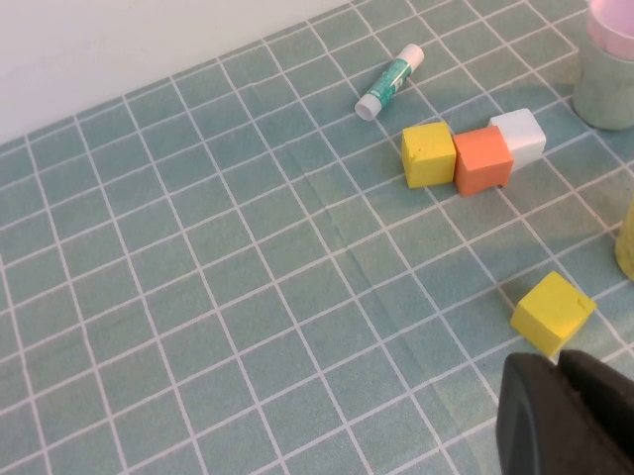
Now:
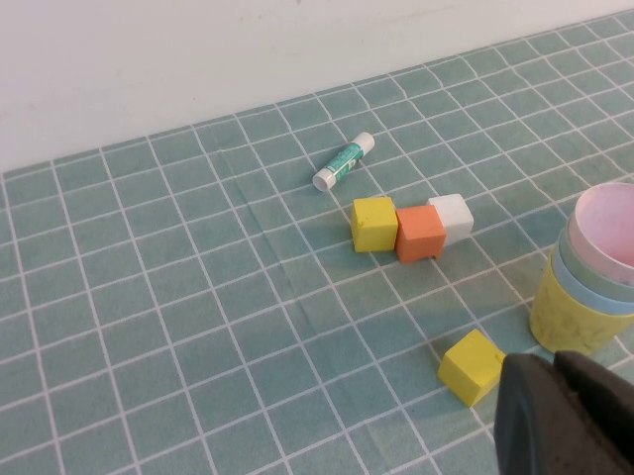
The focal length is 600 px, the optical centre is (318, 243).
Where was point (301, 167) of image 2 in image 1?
[342, 93]
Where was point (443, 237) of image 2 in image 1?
[510, 163]
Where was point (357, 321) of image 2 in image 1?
[415, 267]
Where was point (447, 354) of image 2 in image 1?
[521, 303]
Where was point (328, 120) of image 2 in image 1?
[368, 33]
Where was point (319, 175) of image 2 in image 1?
[362, 102]
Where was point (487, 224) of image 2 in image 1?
[562, 140]
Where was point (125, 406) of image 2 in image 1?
[176, 377]
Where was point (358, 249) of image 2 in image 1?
[411, 185]
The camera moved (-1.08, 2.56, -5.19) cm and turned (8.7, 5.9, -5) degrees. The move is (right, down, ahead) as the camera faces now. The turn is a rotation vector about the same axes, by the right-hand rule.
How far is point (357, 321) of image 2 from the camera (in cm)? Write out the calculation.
In image 1: (415, 267)
Lens distortion: small
Corrected for the turn = (415, 267) rotated by (-8.7, -5.9, 5) degrees = (347, 365)
Disparity in y = 365 - 321 = 44 px
Pixels from centre = 365 - 243 = 122 px
Depth = (focal length * move down - pixels from centre * move ahead) / disparity = (600 * 2.56 - 122 * (-5.19)) / 44 = (1536 - (-633.18)) / 44 = 2169.18 / 44 = 49.3 cm
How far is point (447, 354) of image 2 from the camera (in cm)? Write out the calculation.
In image 1: (521, 303)
Lens distortion: small
Corrected for the turn = (521, 303) rotated by (-8.7, -5.9, 5) degrees = (449, 409)
Disparity in y = 409 - 354 = 55 px
Pixels from centre = 409 - 243 = 166 px
Depth = (focal length * move down - pixels from centre * move ahead) / disparity = (600 * 2.56 - 166 * (-5.19)) / 55 = (1536 - (-861.54)) / 55 = 2397.54 / 55 = 43.6 cm
